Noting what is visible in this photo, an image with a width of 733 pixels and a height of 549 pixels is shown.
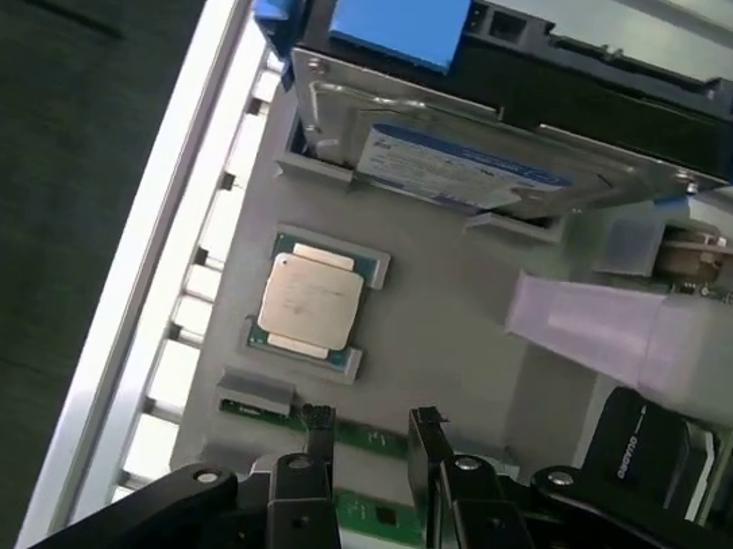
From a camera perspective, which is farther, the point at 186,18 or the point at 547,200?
the point at 186,18

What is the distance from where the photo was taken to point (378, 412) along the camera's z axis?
26.6 cm

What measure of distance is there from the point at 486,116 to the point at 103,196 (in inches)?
44.41

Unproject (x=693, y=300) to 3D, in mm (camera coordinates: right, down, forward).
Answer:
(83, 6, 135)

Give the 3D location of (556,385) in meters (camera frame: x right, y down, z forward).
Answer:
(0.096, 0.056, 0.272)

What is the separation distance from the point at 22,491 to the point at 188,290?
1145mm

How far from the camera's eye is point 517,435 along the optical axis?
0.892ft

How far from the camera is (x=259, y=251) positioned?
25.9 cm

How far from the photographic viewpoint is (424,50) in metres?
0.107

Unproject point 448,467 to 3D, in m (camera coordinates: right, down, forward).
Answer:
(0.017, 0.040, 0.110)

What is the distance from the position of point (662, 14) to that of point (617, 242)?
4.85 inches

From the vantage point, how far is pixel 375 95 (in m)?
0.125

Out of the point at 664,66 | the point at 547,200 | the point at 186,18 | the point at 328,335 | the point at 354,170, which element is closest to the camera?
the point at 547,200

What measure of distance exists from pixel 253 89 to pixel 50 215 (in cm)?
101.3

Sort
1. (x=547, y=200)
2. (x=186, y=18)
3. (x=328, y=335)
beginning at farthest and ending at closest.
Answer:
(x=186, y=18) → (x=328, y=335) → (x=547, y=200)

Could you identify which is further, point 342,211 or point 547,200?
point 342,211

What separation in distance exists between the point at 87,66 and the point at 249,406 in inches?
43.18

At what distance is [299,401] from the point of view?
26.3 cm

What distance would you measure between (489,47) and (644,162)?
43 millimetres

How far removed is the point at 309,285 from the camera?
0.811ft

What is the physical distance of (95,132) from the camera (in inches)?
42.33

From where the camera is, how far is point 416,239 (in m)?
0.263

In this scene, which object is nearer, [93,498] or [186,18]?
[93,498]
